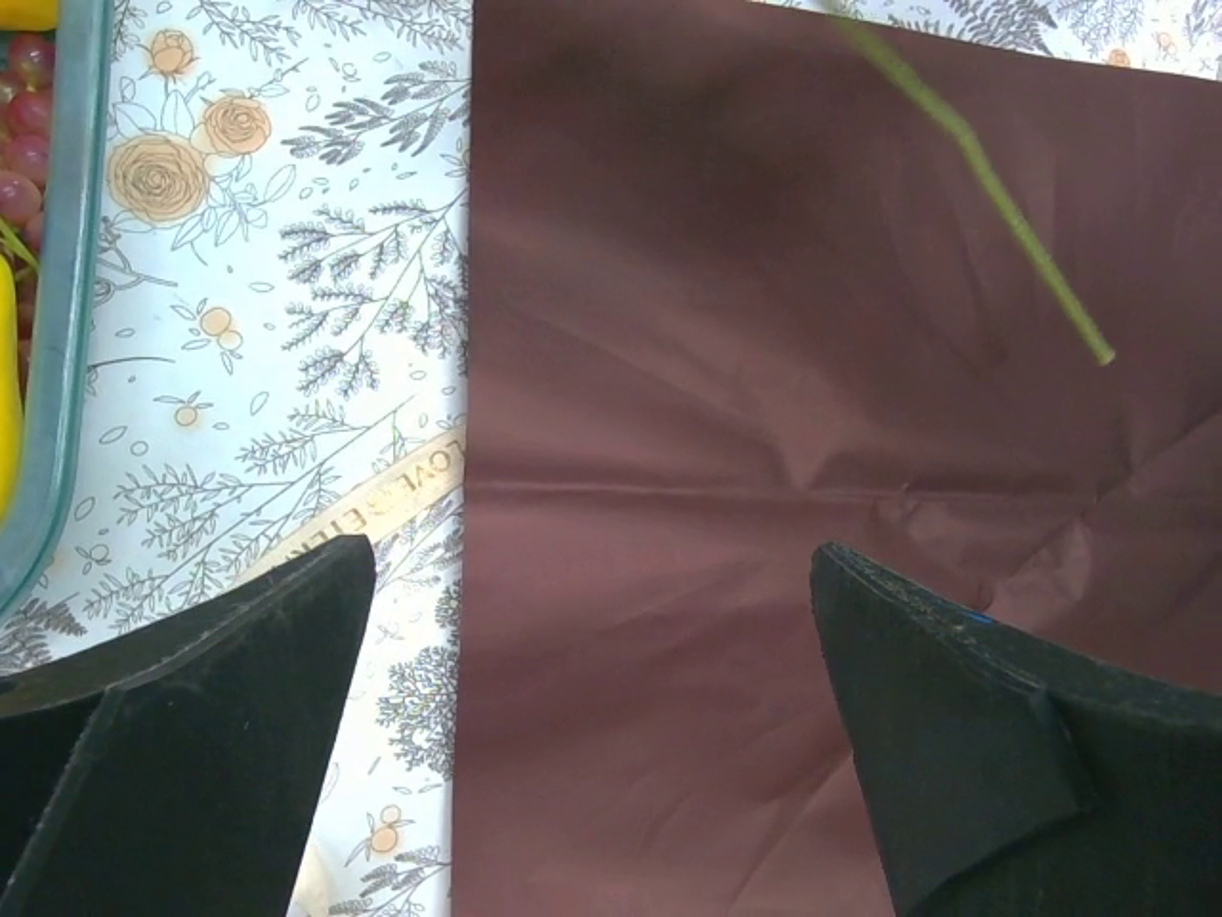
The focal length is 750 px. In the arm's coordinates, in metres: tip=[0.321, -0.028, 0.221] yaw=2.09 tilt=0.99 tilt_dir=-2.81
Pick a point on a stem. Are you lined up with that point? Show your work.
Stem: pixel (867, 42)
Going straight down, the gripper lands at: (478, 541)
Gap right in the image ≈ 0.209 m
Gap up in the image ≈ 0.275 m
Image right, in the arm's axes = (cos(yaw), sin(yaw)) = (cos(2.09), sin(2.09)) = (-0.496, 0.868)
Image up, in the arm's axes = (-sin(yaw), cos(yaw)) = (-0.868, -0.496)
Move = gap right · image right + gap up · image up = 0.209 · (-0.496, 0.868) + 0.275 · (-0.868, -0.496) = (-0.342, 0.045) m
Target = tip + move = (0.321, -0.028) + (-0.342, 0.045) = (-0.021, 0.017) m
Distance to move = √((-0.342)² + 0.045²) = 0.345 m
Lined up (within 0.02 m)? 0.345 ≥ 0.02, so no
